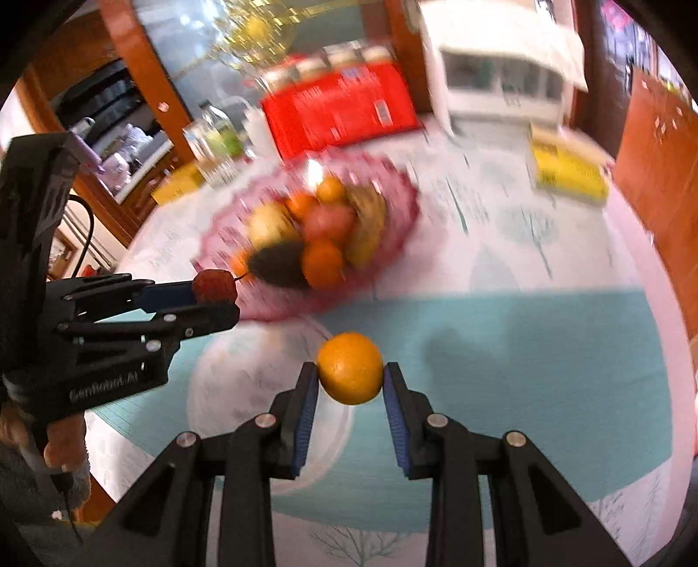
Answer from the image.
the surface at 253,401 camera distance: 10 in.
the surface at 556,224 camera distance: 11 in.
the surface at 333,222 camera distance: 11 in.
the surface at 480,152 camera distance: 15 in.
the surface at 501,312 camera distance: 9 in.
